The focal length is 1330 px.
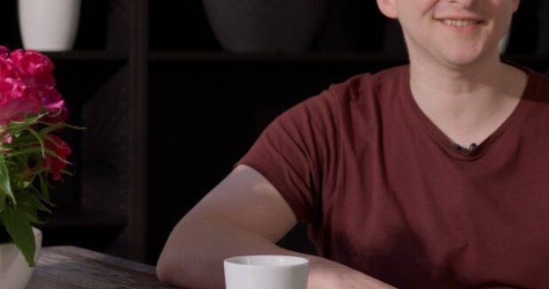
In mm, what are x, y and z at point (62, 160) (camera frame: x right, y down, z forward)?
(-239, 18, 1501)

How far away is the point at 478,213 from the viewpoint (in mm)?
2007

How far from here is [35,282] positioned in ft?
6.14

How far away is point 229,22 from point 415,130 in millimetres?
1189

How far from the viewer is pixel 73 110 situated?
330 cm

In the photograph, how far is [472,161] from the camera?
2.03 metres

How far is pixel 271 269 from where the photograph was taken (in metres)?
1.47

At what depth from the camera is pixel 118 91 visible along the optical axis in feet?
10.3

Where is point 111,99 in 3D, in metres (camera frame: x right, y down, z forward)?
(-0.39, -0.11, 3.17)

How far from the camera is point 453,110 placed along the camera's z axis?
2.07 meters

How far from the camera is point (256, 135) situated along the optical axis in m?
3.57

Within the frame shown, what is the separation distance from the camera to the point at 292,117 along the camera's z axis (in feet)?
7.05

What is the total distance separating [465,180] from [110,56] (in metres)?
1.24

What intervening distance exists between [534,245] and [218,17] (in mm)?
1410

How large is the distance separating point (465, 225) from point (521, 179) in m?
0.11

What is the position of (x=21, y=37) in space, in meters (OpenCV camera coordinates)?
(-0.60, -0.26, 3.18)

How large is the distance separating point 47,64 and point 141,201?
5.38 feet
